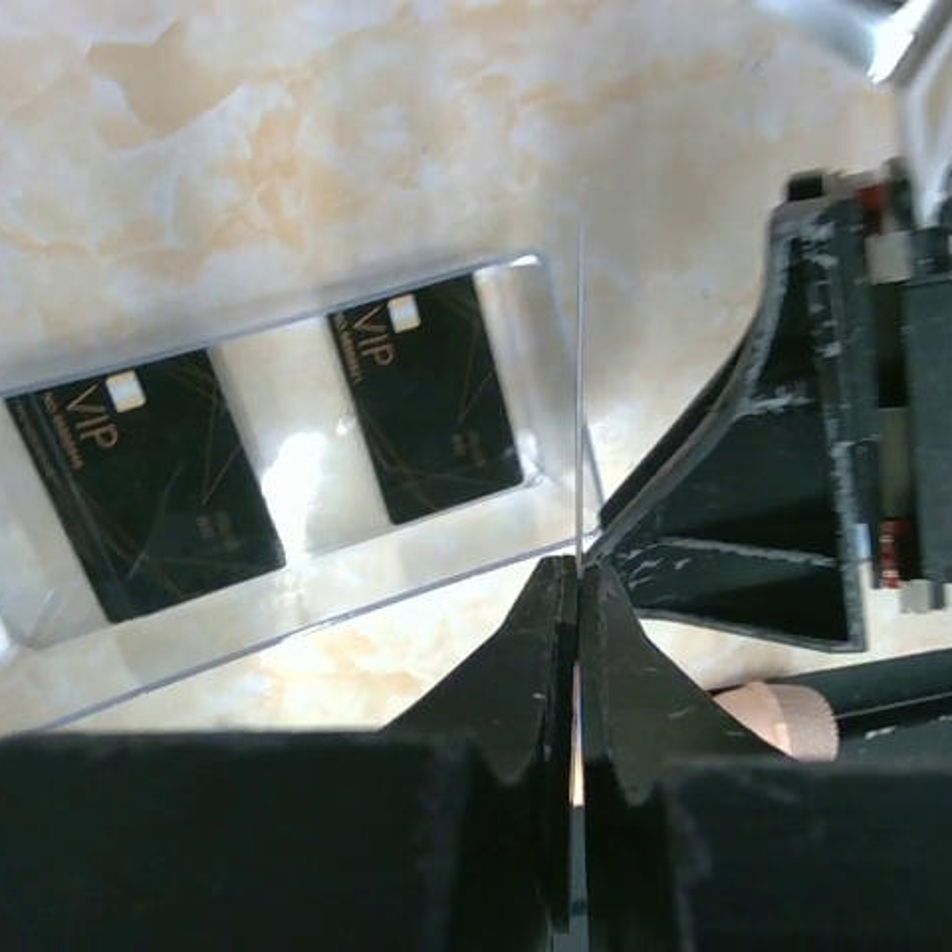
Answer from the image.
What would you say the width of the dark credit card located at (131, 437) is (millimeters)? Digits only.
62

